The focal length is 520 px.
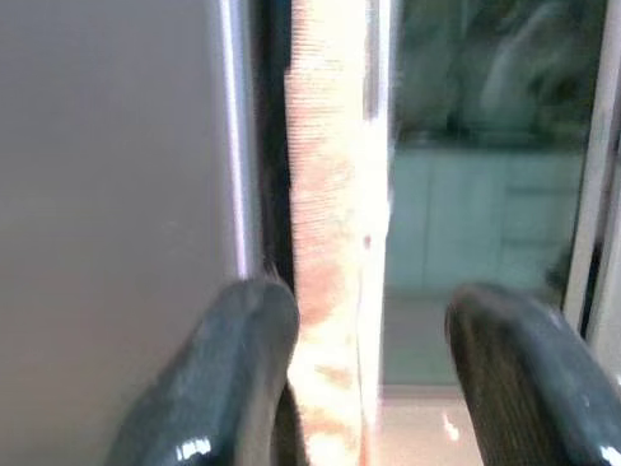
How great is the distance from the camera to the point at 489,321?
80 mm

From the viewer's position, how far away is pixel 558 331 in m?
0.069

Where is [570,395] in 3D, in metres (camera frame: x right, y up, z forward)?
(0.031, -0.019, 0.059)

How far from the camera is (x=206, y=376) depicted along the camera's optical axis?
0.212ft

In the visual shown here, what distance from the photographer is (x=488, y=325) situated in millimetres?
81

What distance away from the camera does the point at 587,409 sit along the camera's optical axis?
0.057 meters

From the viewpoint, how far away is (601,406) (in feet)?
0.189

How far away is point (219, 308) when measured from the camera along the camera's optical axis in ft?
0.262

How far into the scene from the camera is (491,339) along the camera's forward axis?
0.078 m

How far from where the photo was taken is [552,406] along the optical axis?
5.9 centimetres
